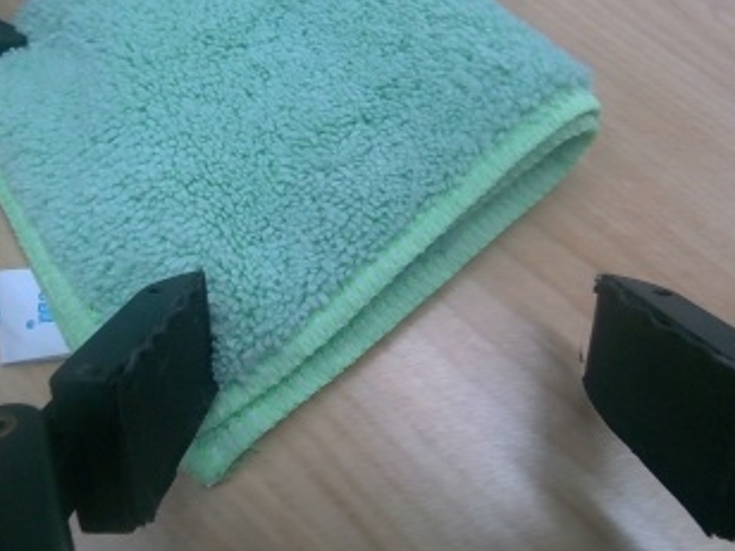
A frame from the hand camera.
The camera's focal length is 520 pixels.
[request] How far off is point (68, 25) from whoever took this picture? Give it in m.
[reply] It's 0.131 m away.
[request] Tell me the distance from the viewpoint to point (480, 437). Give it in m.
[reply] About 0.104 m from the camera.
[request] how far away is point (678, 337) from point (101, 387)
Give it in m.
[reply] They're about 0.074 m apart.
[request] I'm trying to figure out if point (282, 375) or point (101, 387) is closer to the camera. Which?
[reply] Point (101, 387) is nearer.
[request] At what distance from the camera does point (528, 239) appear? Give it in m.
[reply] Roughly 0.123 m.
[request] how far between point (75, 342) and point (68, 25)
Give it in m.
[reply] Somewhere around 0.089 m.
